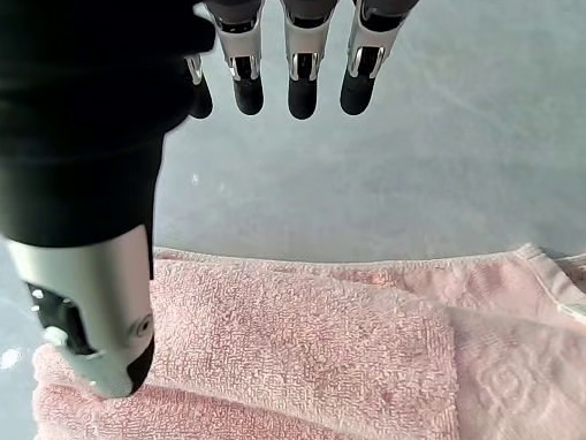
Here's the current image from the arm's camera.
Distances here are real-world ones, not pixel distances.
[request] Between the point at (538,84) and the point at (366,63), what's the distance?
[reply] about 169 mm
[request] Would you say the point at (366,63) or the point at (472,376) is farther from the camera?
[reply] the point at (472,376)
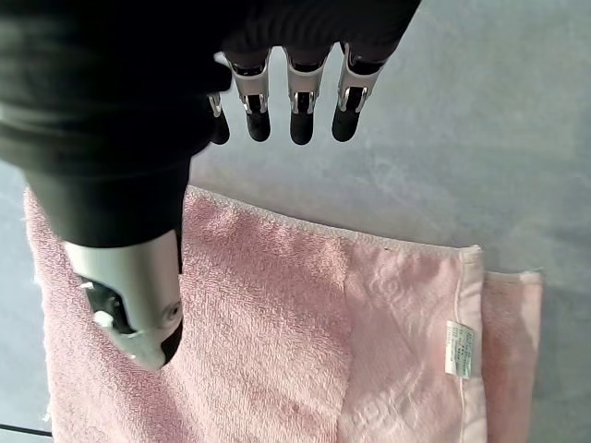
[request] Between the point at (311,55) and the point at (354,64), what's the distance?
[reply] about 17 mm
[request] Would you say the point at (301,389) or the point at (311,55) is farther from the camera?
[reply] the point at (301,389)
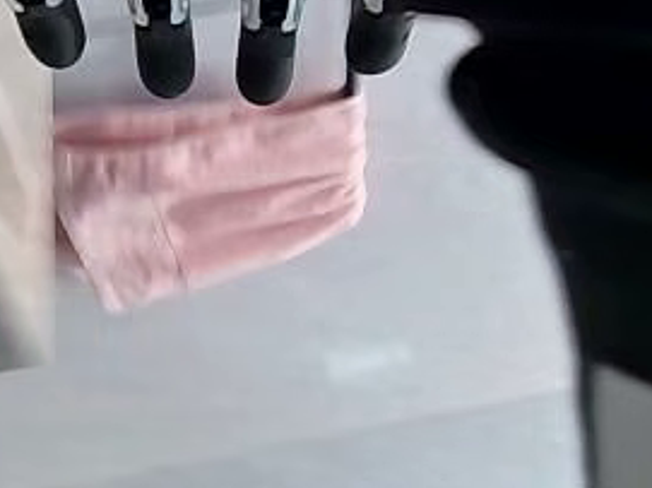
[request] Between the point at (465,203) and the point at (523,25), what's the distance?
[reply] about 940 mm
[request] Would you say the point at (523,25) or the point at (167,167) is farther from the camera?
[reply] the point at (167,167)
